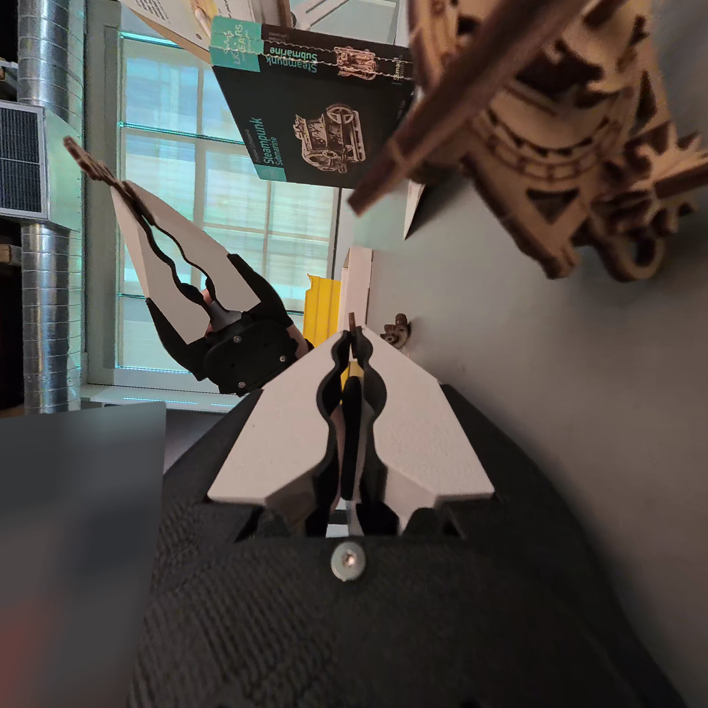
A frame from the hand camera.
### Camera distance of point <561, 617>? [centimeters] A rough figure will do.
4 cm

### Who's farther from the camera here, point <407, 237> or point <485, 28>?
Point <407, 237>

### What's the distance from my viewpoint to point <259, 396>? [centimeters] A rough figure will do.
9 cm

### How far back from point <557, 399> is point <468, 340> along the optical axis? [centimeters] A rough figure will do.
5 cm

### i need the depth for point <378, 467>
[centimeters] A rough figure will do.
7 cm

### Work out how far point <561, 617> is from point <485, 28>. [centimeters] A rough figure will do.
7 cm

### distance from point <378, 467> to point <557, 399>? [centimeters] A rough figure will do.
5 cm

